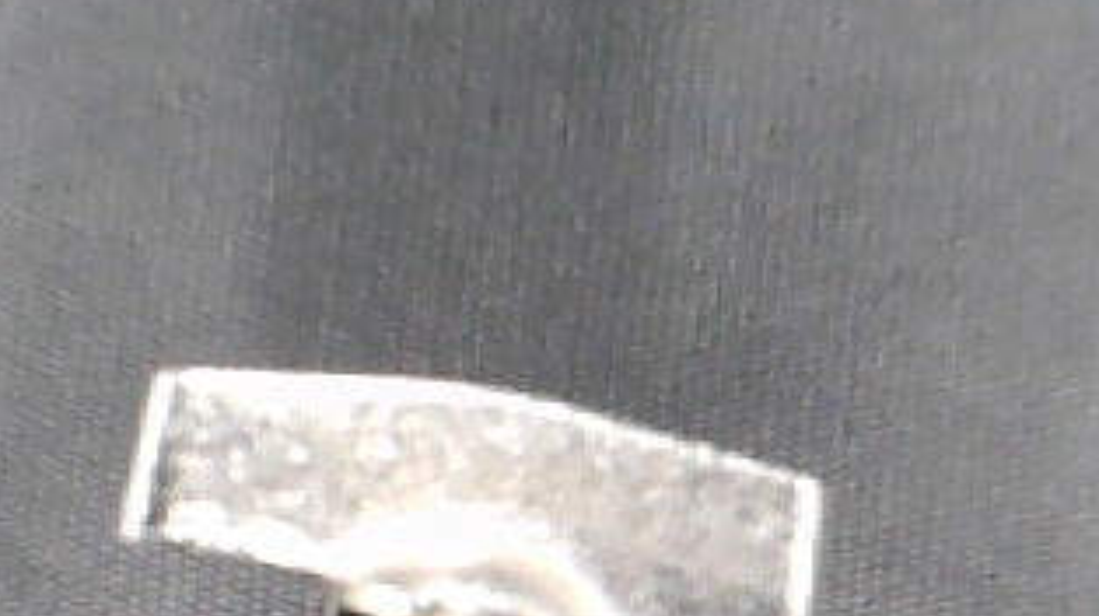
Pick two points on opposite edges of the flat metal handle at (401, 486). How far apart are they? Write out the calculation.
Actual size: about 4.5 cm
Opposite edges: (136, 441), (812, 556)
Size in the image = sqrt((812 - 136)^2 + (556 - 441)^2) = 686 px
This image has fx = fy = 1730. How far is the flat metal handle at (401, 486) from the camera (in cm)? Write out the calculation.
Depth = focal length * actual size / size in the image = 1730 * 4.5 / 686 = 11.3 cm
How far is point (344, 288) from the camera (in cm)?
26.1
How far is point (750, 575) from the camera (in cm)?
11.4
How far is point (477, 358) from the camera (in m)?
0.259
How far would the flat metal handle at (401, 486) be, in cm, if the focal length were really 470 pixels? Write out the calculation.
Depth = focal length * actual size / size in the image = 470 * 4.5 / 686 = 3.1 cm
